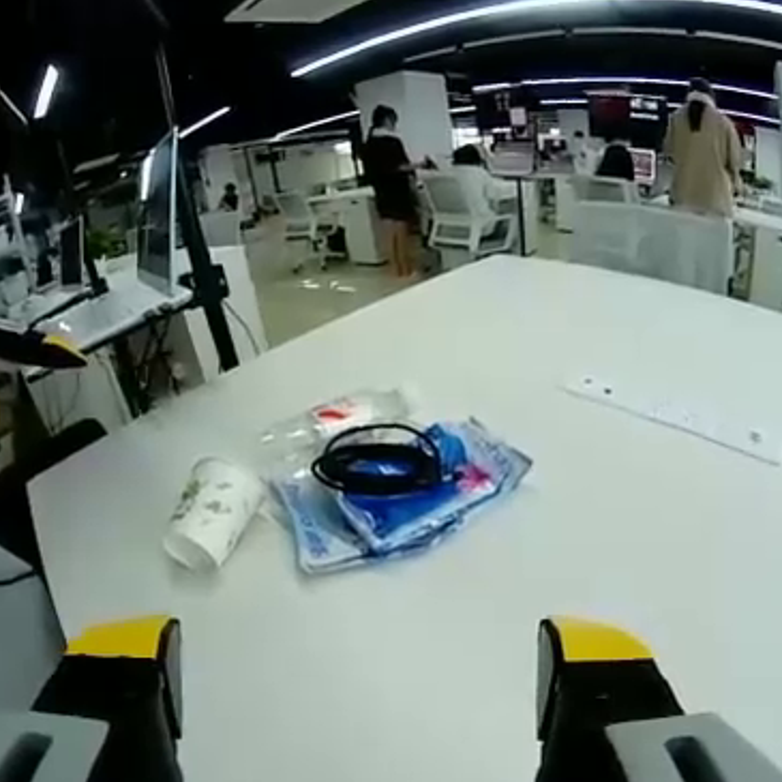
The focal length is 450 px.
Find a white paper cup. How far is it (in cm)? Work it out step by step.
Location: (219, 504)
Endpoints: (181, 501), (243, 532)
Size in pixels = sqrt((243 - 181)^2 + (532 - 501)^2) = 69 px
Actual size: about 5.6 cm
Distance from the camera = focal length * actual size / size in pixels = 450 * 5.6 / 69 = 36.5 cm
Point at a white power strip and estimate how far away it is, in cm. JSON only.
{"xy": [609, 393], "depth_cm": 48.2}
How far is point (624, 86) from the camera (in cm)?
352.5
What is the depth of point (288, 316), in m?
3.431
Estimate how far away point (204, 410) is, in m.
0.617
